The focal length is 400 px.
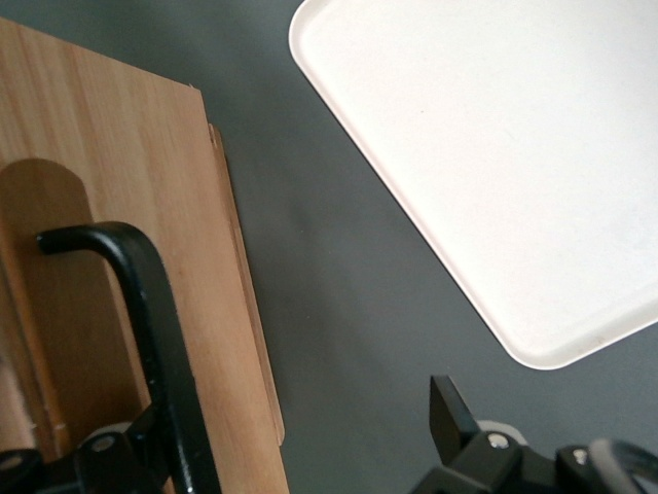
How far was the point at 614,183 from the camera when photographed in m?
0.31

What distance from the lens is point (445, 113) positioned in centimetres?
33.5

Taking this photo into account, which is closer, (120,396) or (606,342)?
(120,396)

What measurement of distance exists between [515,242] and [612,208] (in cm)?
7.7

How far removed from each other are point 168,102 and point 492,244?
275 millimetres

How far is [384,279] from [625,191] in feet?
0.69

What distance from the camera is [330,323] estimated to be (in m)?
0.41

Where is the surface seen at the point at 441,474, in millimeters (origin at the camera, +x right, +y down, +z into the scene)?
(21, 45, 77)

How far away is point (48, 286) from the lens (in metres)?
0.12

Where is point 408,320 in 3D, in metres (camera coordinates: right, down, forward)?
(0.072, 0.070, 0.381)

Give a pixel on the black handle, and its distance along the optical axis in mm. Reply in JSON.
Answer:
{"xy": [154, 341], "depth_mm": 110}

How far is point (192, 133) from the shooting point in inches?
8.78

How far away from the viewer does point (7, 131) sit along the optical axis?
12.4 centimetres

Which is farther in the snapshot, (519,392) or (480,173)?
(519,392)

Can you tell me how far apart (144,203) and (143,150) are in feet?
0.09

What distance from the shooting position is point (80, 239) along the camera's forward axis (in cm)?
11.7

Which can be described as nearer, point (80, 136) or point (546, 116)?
point (80, 136)

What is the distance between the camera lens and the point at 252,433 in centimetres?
21.1
